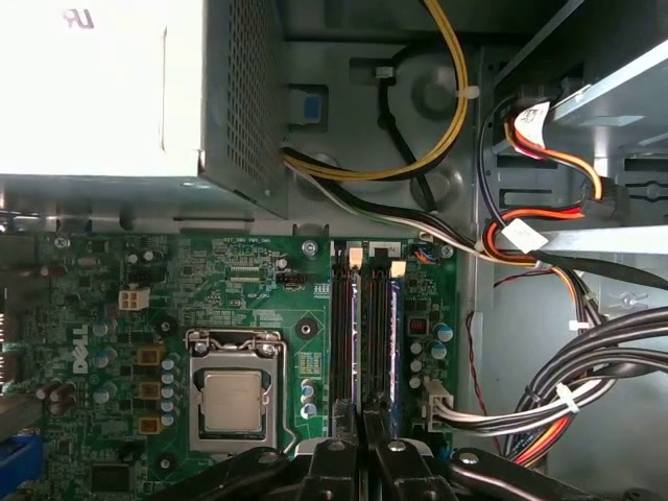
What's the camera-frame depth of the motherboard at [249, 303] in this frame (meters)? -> 0.220 meters
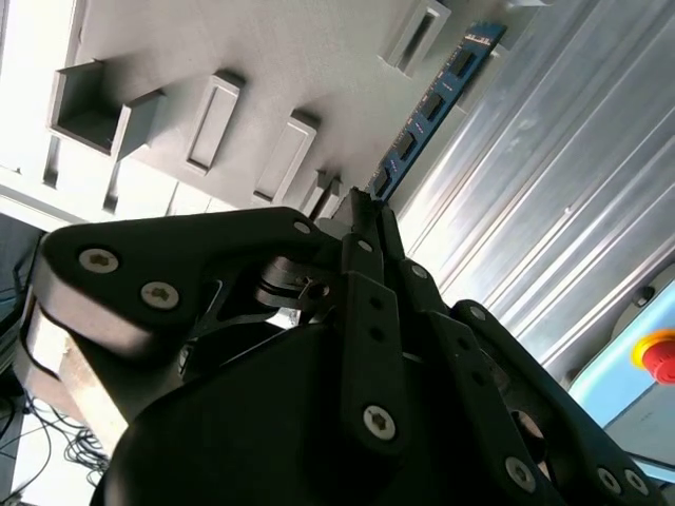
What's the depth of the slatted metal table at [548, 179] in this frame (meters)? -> 0.268 meters
